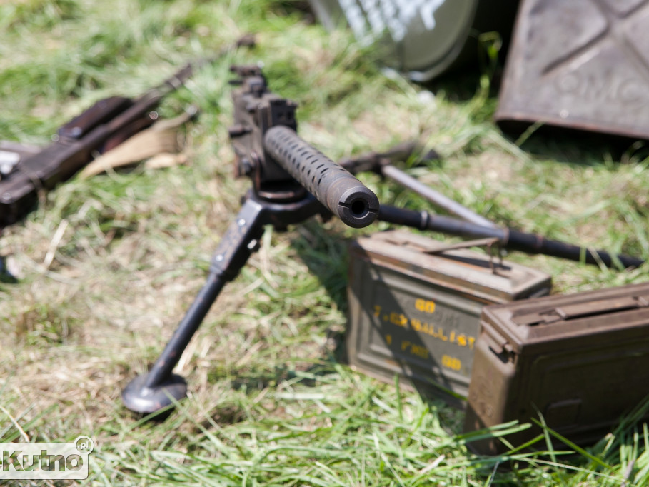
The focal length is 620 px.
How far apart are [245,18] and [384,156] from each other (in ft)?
7.92

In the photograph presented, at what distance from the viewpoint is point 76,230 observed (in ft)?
10.8

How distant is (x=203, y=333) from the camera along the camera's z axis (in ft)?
8.95

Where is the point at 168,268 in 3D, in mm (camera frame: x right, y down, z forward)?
(-778, 127, 3105)

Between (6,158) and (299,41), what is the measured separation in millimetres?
2242

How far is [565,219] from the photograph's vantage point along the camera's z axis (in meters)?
3.34

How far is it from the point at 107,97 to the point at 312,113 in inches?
55.2

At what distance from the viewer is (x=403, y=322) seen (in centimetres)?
243

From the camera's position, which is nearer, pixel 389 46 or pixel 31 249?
pixel 31 249

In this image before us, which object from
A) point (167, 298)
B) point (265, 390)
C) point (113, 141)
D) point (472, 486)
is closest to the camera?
point (472, 486)

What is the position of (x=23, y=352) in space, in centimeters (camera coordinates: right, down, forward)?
(-127, 46, 264)

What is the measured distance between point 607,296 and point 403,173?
1.22m

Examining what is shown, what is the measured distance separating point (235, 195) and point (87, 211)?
2.60ft

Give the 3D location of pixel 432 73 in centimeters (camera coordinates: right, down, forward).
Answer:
(73, -115, 416)

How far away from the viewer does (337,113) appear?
4120mm

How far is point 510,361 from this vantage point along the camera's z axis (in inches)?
77.7

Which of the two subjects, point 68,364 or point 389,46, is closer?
point 68,364

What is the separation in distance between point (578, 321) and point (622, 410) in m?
0.43

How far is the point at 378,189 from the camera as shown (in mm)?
3430

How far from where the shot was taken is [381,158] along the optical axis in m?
3.27

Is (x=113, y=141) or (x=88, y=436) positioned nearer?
(x=88, y=436)

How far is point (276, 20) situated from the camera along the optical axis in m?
5.04

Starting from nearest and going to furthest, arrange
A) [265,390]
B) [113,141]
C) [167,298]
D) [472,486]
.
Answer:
[472,486], [265,390], [167,298], [113,141]
